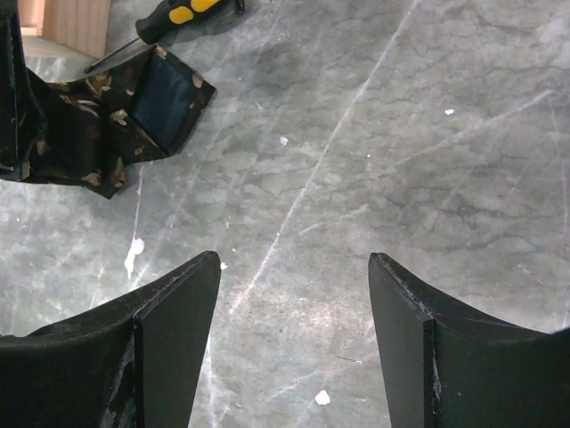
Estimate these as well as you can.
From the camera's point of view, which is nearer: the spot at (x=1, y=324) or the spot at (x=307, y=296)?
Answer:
The spot at (x=307, y=296)
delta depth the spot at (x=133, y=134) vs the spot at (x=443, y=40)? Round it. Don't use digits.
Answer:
Four inches
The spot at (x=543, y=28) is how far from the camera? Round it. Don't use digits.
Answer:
Seven inches
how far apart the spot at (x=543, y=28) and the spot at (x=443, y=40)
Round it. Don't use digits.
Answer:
Two inches
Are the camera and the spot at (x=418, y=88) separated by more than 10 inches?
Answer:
Nope
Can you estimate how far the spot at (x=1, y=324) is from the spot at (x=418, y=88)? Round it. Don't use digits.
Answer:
Seventeen inches
